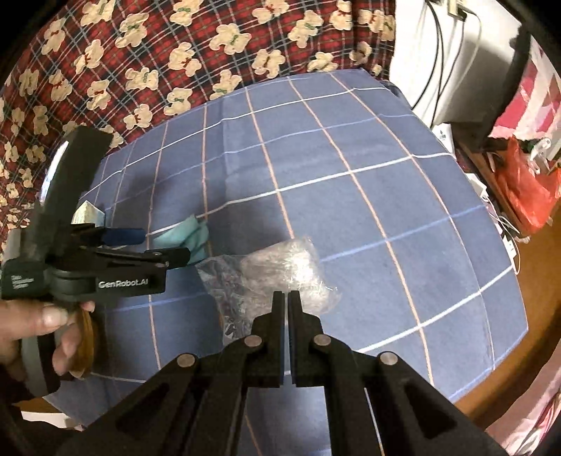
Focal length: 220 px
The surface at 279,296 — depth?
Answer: It's about 115mm away.
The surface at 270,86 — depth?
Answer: It's about 346mm away.
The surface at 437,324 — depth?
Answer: It's about 155mm away.
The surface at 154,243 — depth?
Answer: It's about 221mm away.
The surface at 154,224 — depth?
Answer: It's about 251mm away.
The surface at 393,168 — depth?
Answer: It's about 229mm away.
